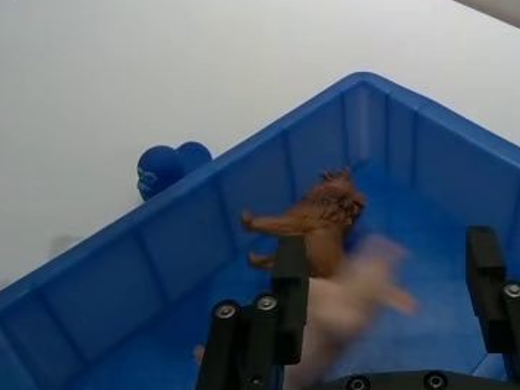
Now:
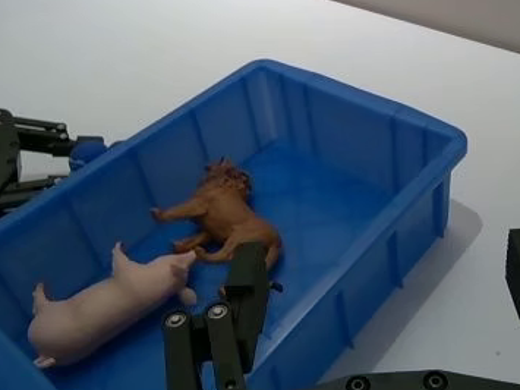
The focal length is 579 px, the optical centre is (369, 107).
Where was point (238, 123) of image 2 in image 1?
[330, 143]
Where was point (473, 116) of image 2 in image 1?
out of view
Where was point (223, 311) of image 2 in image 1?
on the gripper
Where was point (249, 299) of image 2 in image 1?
on the gripper
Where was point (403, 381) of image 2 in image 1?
on the gripper
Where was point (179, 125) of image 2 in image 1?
[268, 147]
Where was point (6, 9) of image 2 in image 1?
out of view
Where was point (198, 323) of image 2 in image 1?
on the gripper
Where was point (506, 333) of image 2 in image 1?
out of view
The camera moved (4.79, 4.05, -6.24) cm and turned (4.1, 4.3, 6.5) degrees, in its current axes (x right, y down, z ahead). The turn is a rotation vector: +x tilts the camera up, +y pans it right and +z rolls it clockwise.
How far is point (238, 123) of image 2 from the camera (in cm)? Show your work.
Match in image 1: (330, 143)
Lens distortion: small
With the camera's turn undone = (330, 143) rotated by (-4.1, -4.3, -6.5) degrees = (292, 192)
Shift in y = 192 - 123 = 69 px
Pixels from centre = 192 - 107 = 85 px
Depth = (focal length * move down - pixels from centre * move ahead) / shift = (579 * 4.05 - 85 * (-6.24)) / 69 = (2344.95 - (-530.4)) / 69 = 2875.35 / 69 = 41.7 cm
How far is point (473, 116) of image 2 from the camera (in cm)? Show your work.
Match in image 1: out of view, so can't triangulate
Depth ≈ 47.3 cm
